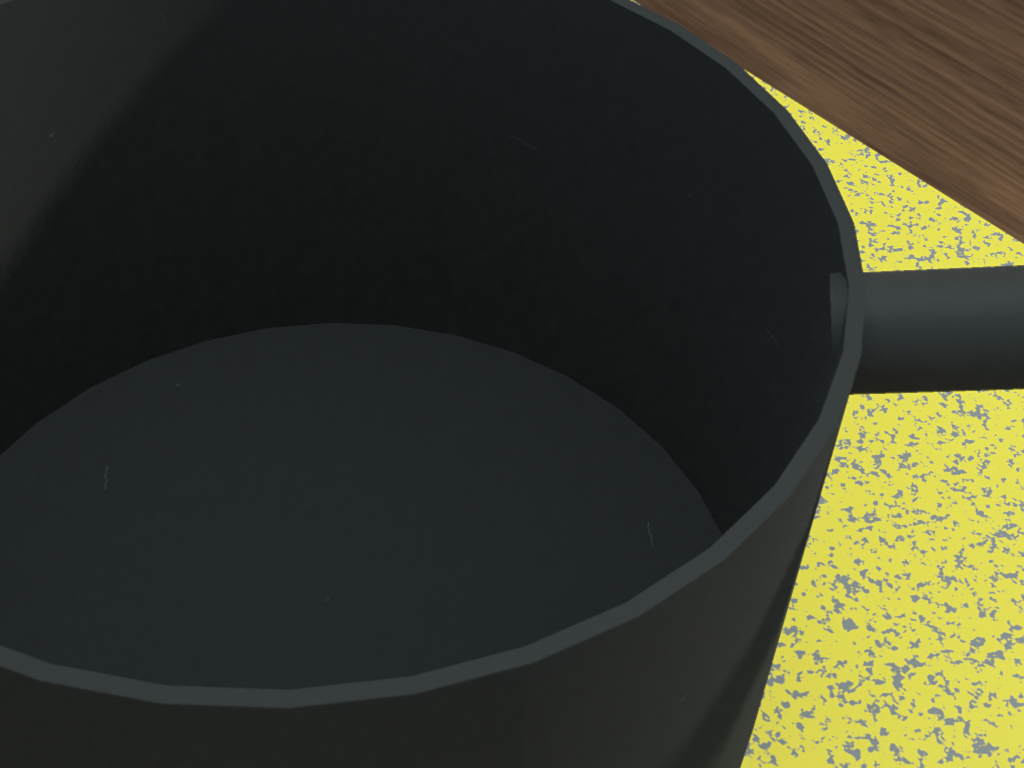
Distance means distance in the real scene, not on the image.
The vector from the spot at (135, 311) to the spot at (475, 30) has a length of 11.3 cm.
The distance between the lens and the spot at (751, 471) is 37.8 cm.
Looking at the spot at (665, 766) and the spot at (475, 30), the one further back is the spot at (475, 30).
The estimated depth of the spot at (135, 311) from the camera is 42.6 cm.
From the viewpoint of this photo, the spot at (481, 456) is 41.9 cm away.
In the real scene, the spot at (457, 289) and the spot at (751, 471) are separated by 9.9 cm, point to point.
